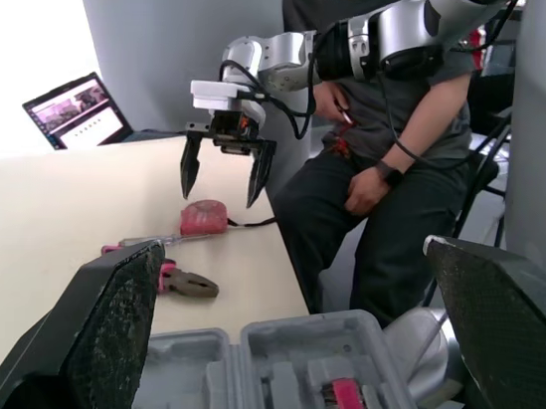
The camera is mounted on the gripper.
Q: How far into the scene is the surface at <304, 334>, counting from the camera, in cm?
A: 32.8
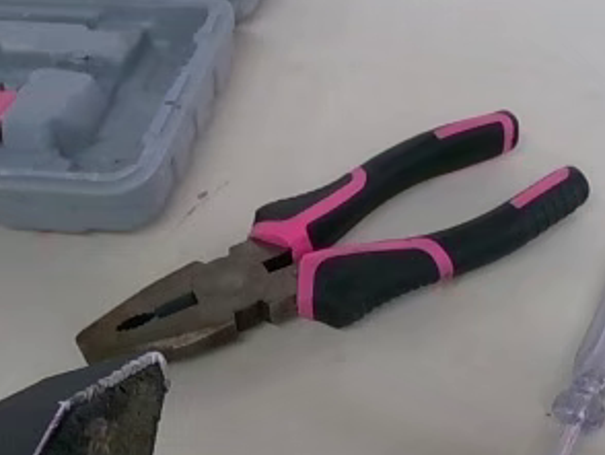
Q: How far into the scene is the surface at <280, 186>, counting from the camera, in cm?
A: 27.0
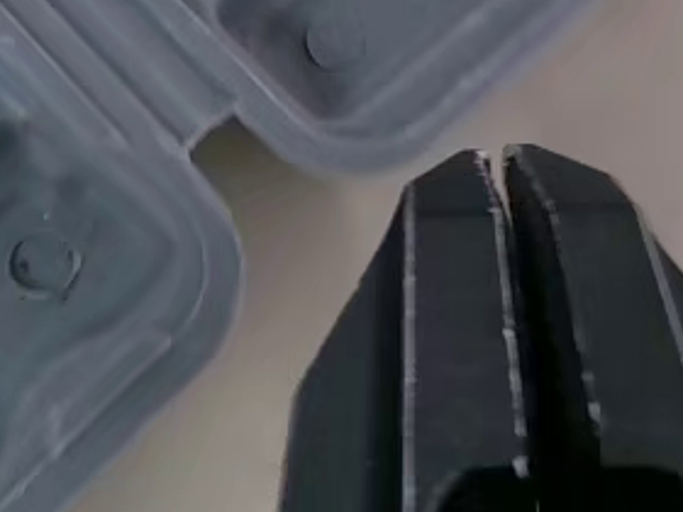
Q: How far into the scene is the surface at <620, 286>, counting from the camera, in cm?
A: 6.7
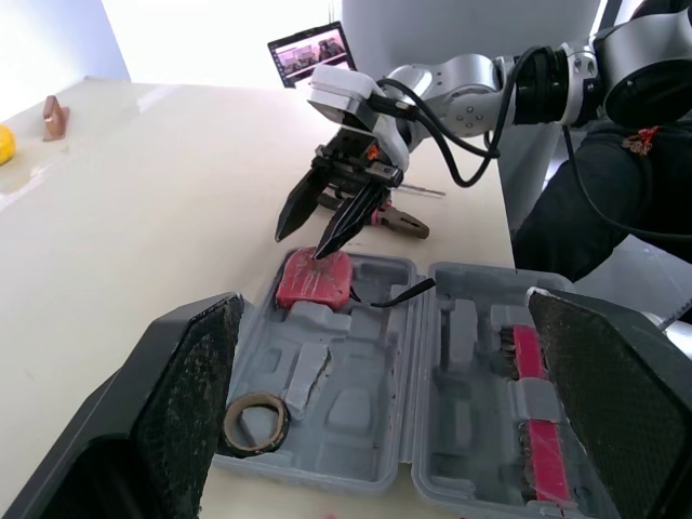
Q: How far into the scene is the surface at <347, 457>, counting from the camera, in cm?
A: 24.8
